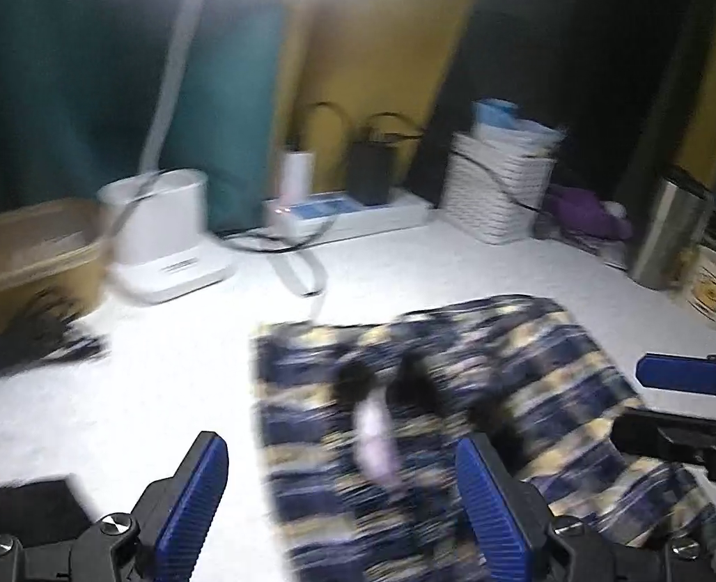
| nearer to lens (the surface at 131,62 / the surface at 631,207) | the surface at 131,62 |
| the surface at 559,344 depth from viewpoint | 28.3 cm |
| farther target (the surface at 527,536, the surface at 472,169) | the surface at 472,169 |
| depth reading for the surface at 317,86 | 39.3 cm |
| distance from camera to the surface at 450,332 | 30.2 cm |
